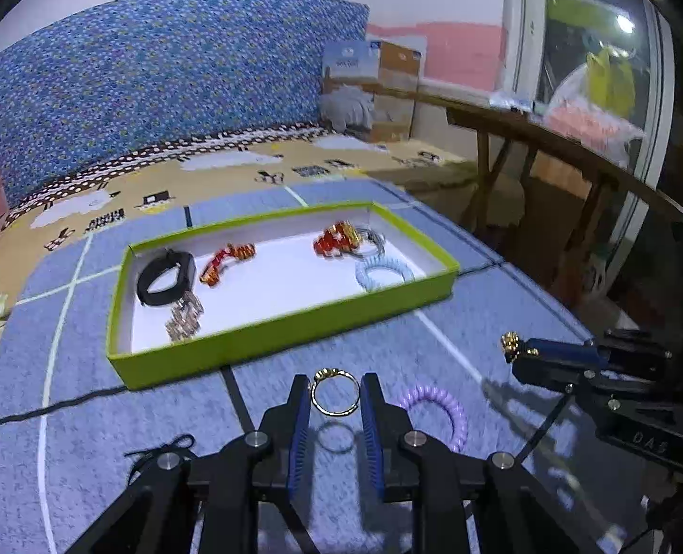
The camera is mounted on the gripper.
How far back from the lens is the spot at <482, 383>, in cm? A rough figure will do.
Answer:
Close to 18 centimetres.
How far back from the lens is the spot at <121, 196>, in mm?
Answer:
The spot at <121, 196> sits about 613 millimetres away.
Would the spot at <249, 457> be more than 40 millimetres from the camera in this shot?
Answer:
Yes
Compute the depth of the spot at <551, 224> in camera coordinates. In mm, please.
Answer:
Somewhere near 1005 millimetres.
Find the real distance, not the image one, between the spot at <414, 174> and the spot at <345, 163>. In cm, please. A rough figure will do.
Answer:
Close to 21 centimetres.
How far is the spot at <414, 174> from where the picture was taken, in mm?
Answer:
That's 820 millimetres.
